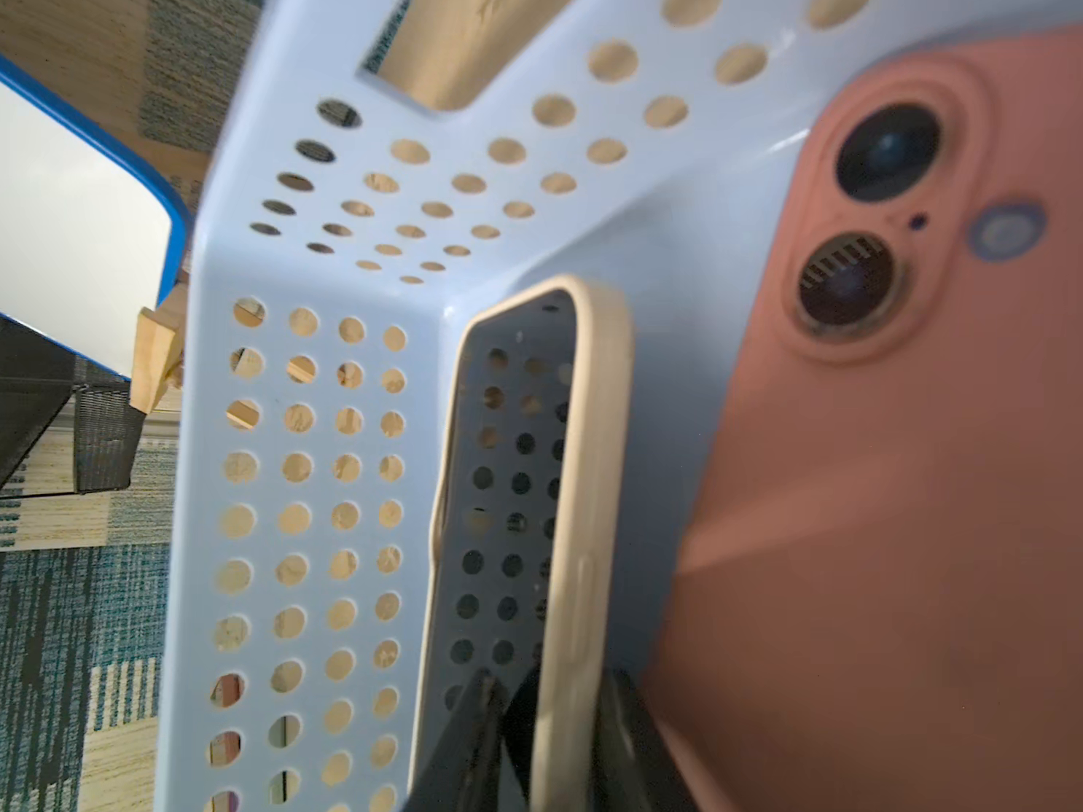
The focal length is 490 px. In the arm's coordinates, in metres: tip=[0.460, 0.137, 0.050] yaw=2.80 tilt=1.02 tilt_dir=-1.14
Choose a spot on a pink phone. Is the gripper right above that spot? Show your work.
Pink phone: pixel (955, 666)
Where the gripper would land: (621, 680)
Gap right in the picture ≈ 0.059 m
Gap up in the picture ≈ 0.015 m
Picture right, in the arm's axes = (cos(yaw), sin(yaw)) = (cos(2.80), sin(2.80)) = (-0.942, 0.335)
Picture up, in the arm's axes = (-sin(yaw), cos(yaw)) = (-0.335, -0.942)
Move = gap right * picture right + gap up * picture up = 0.059 * (-0.942, 0.335) + 0.015 * (-0.335, -0.942) = (-0.061, 0.006) m
New position = tip + move = (0.460, 0.137) + (-0.061, 0.006) = (0.399, 0.143) m
Length of the move = sqrt((-0.061)^2 + 0.006^2) = 0.061 m
Lined up (within 0.02 m)? 0.061 >= 0.02, so no
